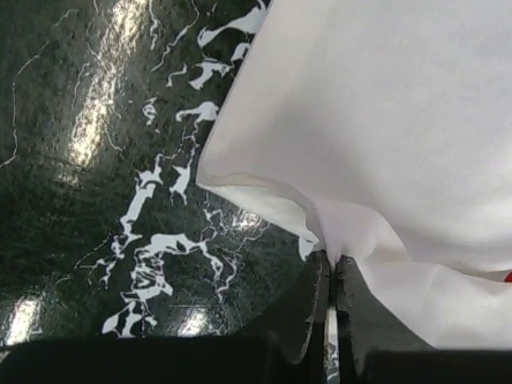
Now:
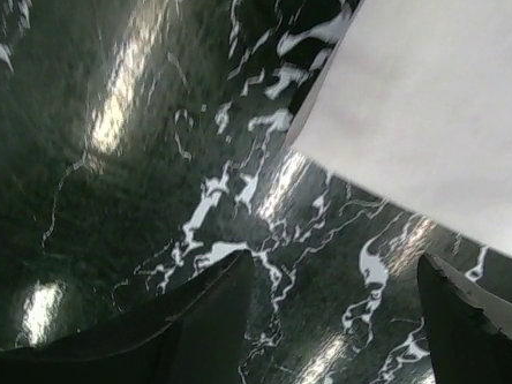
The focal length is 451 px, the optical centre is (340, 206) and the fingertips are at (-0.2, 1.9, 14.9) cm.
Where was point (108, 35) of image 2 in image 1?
[29, 30]
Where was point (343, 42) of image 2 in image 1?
[260, 33]
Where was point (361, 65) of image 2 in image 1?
[280, 54]
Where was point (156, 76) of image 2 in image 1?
[80, 70]
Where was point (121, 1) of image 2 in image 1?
out of view
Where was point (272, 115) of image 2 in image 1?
[199, 106]
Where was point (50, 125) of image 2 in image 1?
out of view
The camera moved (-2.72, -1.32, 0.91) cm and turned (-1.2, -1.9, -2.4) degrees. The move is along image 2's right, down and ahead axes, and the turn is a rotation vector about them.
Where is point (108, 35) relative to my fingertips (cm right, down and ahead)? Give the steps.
Same point in image 1: (29, 30)
Lens distortion: small
With the camera's turn undone = (29, 30) rotated by (1.2, 1.9, 2.4) degrees = (56, 11)
Shift in x = 56 - 108 = -52 px
Pixels from centre = 56 - 340 = -284 px
Depth = (focal length * move right - pixels from centre * move ahead) / shift = (451 * (-2.72) - (-284) * 0.91) / (-52) = (-1226.72 - (-258.44)) / (-52) = -968.28 / (-52) = 18.6 cm
Right of the camera = (x - centre x) * depth / focal length = (108 - 340) * 18.6 / 451 = -9.6 cm
Down from the camera = (y - centre y) * depth / focal length = (35 - 206) * 18.6 / 451 = -7.1 cm
Offset = (right, down, depth) - fingertips = (-9.6, -7.1, 18.6) - (-0.2, 1.9, 14.9) = (-9.4, -9.0, 3.7) cm
Between the fingers? no
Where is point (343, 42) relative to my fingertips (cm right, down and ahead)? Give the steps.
Same point in image 1: (260, 33)
Lens distortion: small
With the camera's turn undone = (260, 33) rotated by (1.2, 1.9, 2.4) degrees = (282, 20)
Shift in x = 282 - 343 = -61 px
Pixels from centre = 282 - 340 = -58 px
Depth = (focal length * move right - pixels from centre * move ahead) / shift = (451 * (-2.72) - (-58) * 0.91) / (-61) = (-1226.72 - (-52.78)) / (-61) = -1173.94 / (-61) = 19.2 cm
Right of the camera = (x - centre x) * depth / focal length = (343 - 340) * 19.2 / 451 = 0.1 cm
Down from the camera = (y - centre y) * depth / focal length = (42 - 206) * 19.2 / 451 = -7.0 cm
Offset = (right, down, depth) - fingertips = (0.1, -7.0, 19.2) - (-0.2, 1.9, 14.9) = (0.3, -8.9, 4.3) cm
Between the fingers? no
